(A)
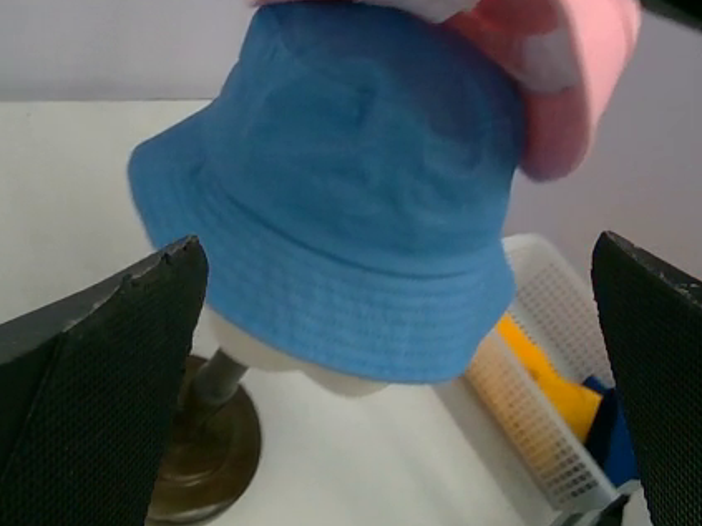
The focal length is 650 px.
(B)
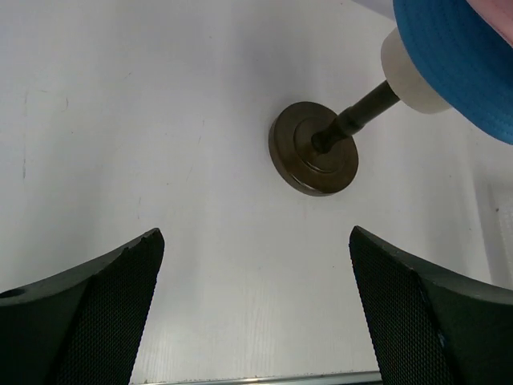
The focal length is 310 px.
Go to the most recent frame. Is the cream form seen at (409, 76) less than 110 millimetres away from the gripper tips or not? No.
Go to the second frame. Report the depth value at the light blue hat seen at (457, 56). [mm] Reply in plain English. It's 200 millimetres away.
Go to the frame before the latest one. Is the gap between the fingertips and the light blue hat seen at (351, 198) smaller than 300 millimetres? Yes.
